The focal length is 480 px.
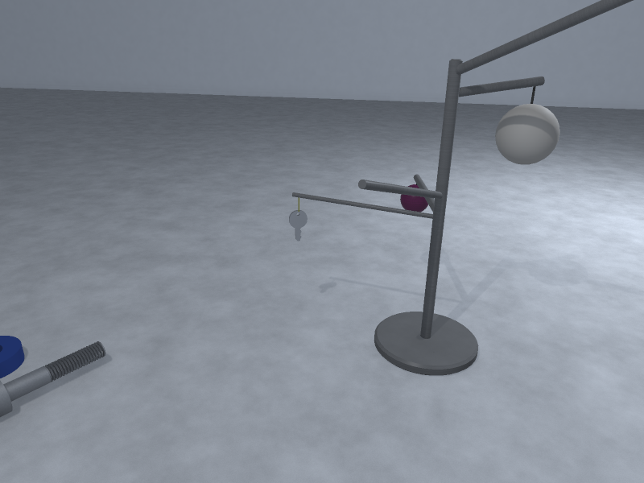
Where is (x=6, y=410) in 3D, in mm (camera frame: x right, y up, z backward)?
(-312, -167, -474)

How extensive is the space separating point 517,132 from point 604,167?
1303mm

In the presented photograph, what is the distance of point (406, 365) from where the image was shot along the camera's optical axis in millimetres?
556

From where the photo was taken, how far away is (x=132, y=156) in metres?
1.65

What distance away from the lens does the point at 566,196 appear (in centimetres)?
125.8

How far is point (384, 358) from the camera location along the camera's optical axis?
1.914 feet

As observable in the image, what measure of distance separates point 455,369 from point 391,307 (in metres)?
0.17

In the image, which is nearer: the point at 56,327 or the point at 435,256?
the point at 435,256

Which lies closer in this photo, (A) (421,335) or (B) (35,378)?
(B) (35,378)

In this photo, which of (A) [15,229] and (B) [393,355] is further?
(A) [15,229]

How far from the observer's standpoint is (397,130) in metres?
2.29

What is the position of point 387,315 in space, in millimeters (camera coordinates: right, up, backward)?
(93, -105, -678)

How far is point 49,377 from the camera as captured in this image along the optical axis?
1.672 feet

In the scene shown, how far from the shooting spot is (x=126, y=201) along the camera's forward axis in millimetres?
1164

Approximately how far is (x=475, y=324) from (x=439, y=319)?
0.185ft

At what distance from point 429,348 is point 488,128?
6.739 ft

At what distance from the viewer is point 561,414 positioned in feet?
1.63

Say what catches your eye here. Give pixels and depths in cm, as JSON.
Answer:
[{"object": "ball", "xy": [527, 134], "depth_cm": 50.8}, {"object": "key", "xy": [298, 222], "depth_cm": 61.2}, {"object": "bolt", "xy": [47, 374], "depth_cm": 50.8}]
